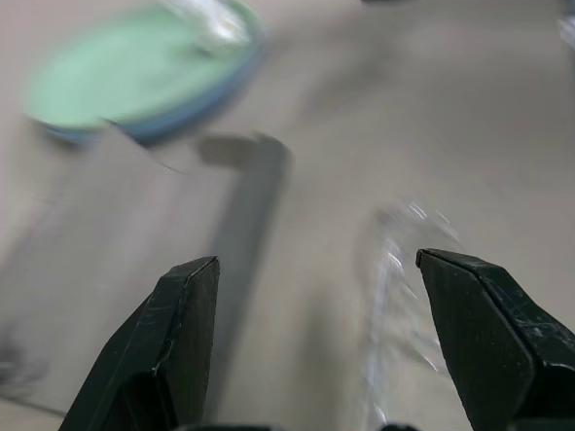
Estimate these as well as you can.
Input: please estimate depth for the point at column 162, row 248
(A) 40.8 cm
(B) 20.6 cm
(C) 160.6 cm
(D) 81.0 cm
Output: B
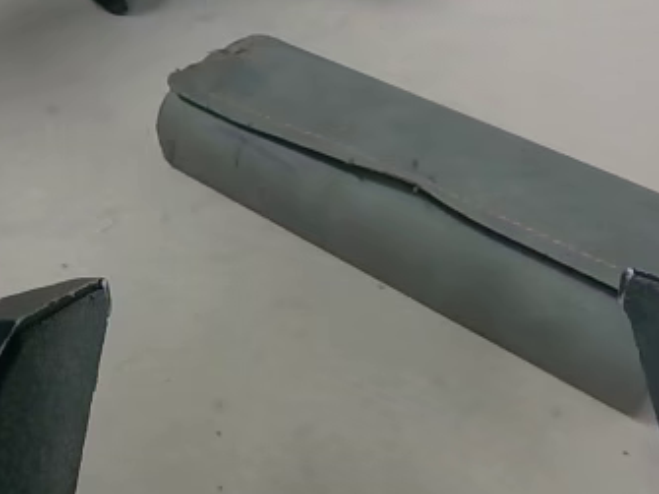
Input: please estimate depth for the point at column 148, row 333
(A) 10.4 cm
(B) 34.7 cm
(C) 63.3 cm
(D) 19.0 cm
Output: D
